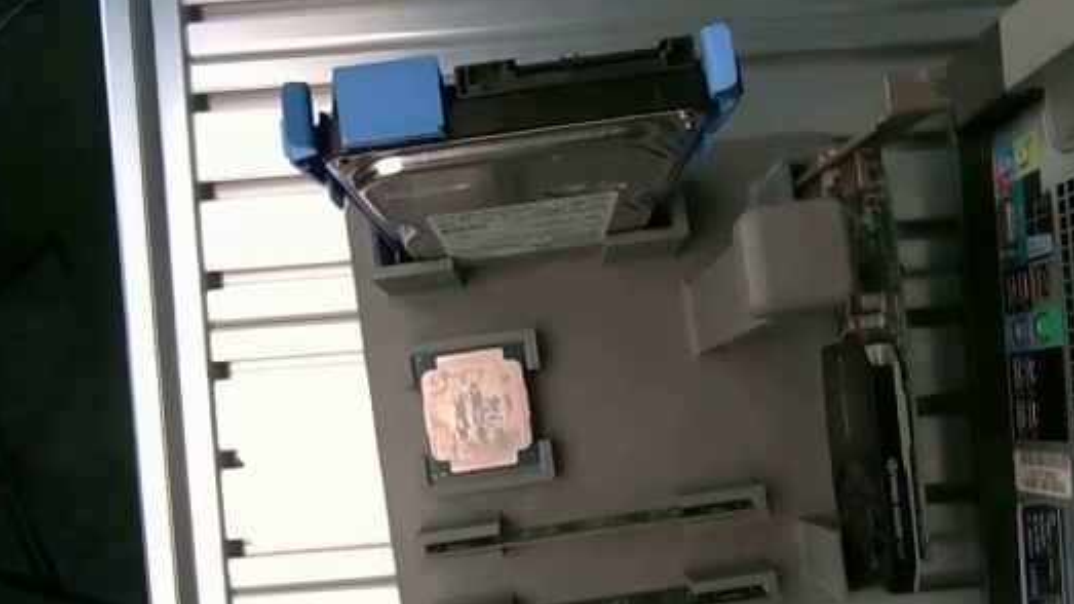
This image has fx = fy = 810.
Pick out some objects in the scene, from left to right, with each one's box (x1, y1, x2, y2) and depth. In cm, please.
1. CPU processor chip: [421, 347, 534, 475], 33.8 cm
2. green circuit board: [425, 499, 758, 557], 33.5 cm
3. green circuit board: [807, 148, 928, 559], 28.0 cm

